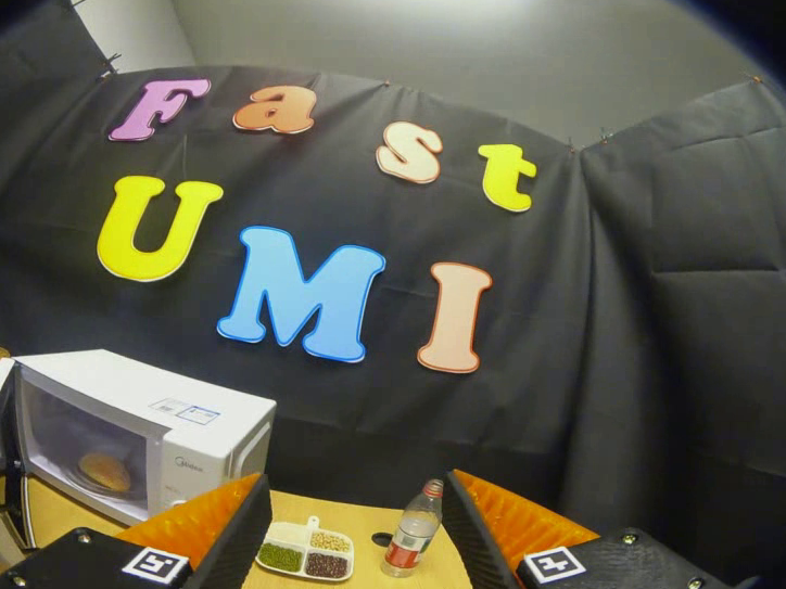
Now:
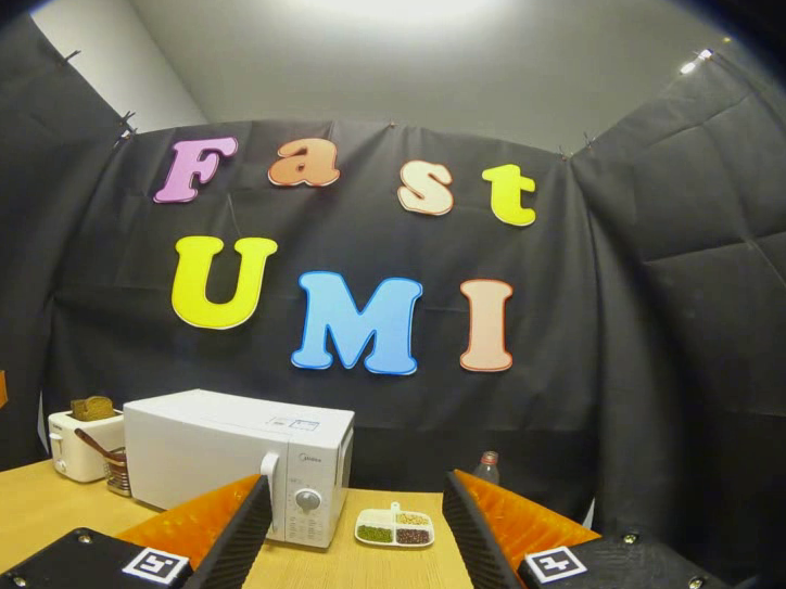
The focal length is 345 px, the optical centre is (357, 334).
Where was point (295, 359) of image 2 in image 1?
[222, 327]
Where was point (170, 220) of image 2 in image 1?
[119, 158]
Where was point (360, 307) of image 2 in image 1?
[308, 275]
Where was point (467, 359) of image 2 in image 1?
[426, 354]
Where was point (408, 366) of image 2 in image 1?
[355, 352]
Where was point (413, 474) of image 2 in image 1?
[342, 481]
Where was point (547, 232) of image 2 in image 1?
[542, 224]
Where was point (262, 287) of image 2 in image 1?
[196, 238]
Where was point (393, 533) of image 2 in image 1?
[303, 558]
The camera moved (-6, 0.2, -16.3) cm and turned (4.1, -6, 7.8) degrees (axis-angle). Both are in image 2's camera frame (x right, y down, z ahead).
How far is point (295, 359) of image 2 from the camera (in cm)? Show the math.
In image 1: (222, 327)
Lens distortion: too large to triangulate
Depth ≈ 95.8 cm
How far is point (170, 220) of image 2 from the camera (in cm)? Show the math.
In image 1: (119, 158)
Lens distortion: too large to triangulate
Depth ≈ 98.9 cm
